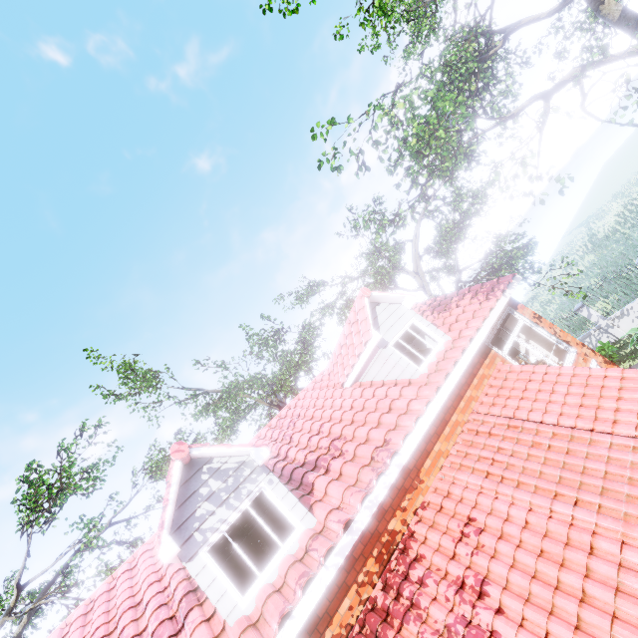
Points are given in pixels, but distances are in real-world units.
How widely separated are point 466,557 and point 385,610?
1.56 m

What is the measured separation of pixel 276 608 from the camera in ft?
15.3

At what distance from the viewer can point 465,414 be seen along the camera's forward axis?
783 cm

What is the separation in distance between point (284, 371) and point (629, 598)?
16.2 m

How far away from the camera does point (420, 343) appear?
10.0 m

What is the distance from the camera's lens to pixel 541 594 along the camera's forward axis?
14.5 feet

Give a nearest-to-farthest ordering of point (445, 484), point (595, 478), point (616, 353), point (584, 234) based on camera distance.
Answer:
point (595, 478) → point (445, 484) → point (616, 353) → point (584, 234)

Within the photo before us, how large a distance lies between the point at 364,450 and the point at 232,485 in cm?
272

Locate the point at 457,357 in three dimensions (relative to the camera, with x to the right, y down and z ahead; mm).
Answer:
(3510, 976, 8109)

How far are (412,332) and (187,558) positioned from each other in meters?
7.13

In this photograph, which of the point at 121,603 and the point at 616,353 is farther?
the point at 616,353

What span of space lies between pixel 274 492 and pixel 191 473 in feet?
5.21

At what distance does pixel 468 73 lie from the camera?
1133cm

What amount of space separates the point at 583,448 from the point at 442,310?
626 centimetres

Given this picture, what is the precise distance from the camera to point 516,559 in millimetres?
4926

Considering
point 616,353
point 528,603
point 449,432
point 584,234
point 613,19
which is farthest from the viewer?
point 584,234

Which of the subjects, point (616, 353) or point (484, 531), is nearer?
point (484, 531)

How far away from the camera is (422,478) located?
6.72 meters

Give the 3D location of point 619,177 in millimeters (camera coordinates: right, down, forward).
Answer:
(47109, -22109, 50000)

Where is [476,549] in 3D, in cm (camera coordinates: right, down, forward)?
(260, 382, 528)

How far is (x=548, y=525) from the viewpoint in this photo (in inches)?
201

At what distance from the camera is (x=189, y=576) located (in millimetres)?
6539

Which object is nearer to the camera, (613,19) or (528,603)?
(528,603)
